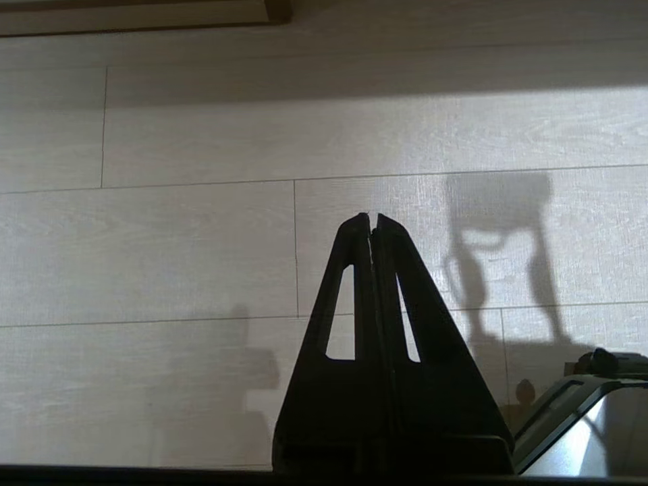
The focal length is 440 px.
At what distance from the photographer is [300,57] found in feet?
2.200

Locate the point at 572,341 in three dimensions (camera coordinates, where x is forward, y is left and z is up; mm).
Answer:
(596, -344, -136)

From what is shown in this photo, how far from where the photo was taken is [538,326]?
60.0 centimetres

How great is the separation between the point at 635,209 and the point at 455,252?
26.7cm

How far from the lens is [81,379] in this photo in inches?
24.46

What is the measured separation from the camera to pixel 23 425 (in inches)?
24.28

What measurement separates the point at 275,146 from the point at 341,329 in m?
0.283

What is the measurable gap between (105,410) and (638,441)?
625mm

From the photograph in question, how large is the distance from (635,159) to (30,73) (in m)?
0.920

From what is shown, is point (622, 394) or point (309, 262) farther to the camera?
point (309, 262)

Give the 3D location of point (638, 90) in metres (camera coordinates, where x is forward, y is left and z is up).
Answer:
(0.638, -0.466, 0.225)

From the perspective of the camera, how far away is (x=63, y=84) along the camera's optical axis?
68.2 cm

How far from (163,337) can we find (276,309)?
16.5cm

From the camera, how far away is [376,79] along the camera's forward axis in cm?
66.0

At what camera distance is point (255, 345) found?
0.615m

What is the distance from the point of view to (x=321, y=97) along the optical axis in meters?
0.661

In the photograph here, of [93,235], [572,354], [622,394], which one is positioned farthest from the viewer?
[93,235]

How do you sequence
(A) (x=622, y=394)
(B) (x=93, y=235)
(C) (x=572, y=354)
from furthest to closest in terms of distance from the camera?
(B) (x=93, y=235) → (C) (x=572, y=354) → (A) (x=622, y=394)

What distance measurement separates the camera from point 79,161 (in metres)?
0.665

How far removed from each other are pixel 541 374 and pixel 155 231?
1.907 ft

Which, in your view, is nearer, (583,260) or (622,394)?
(622,394)

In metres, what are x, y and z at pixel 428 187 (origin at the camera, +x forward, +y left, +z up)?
(0.635, -0.151, 0.080)
